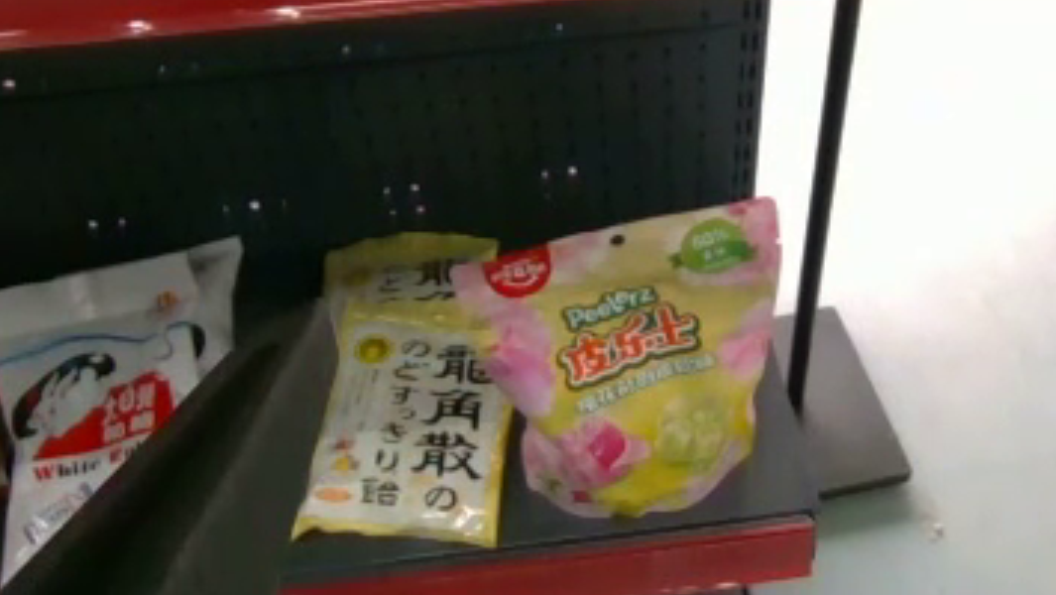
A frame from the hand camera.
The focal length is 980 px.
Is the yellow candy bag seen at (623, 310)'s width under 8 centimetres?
No.

